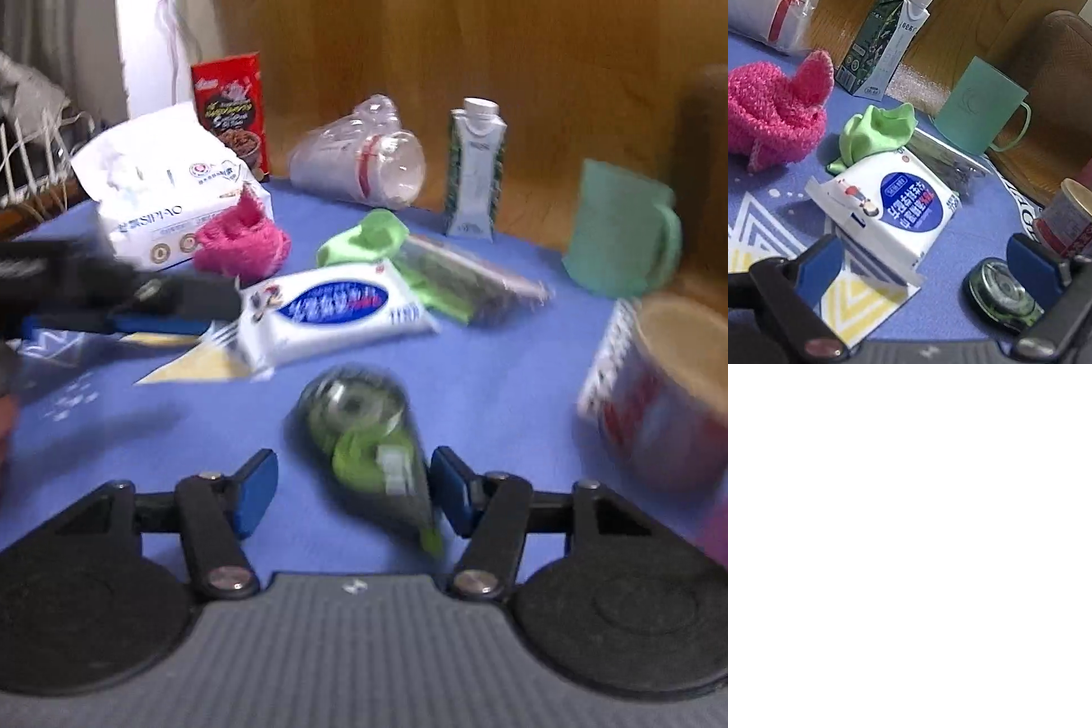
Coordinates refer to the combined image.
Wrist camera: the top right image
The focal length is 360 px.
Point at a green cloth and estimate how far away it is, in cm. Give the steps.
Position in the image: (877, 128)
Opposite edges: (860, 114), (876, 154)
Size in the image = √((876 − 860)² + (154 − 114)²) = 43 px
Physical size ≈ 3.0 cm
Distance = focal length × physical size / size in the image = 360 × 3.0 / 43 = 25.1 cm
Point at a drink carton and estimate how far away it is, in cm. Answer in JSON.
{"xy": [886, 42], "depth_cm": 35.3}
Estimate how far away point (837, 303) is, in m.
0.148
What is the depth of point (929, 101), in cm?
48.3
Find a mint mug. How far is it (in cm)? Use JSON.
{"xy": [983, 110], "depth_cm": 41.7}
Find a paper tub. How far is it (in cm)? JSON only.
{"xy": [1080, 225], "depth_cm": 29.3}
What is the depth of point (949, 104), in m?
0.429
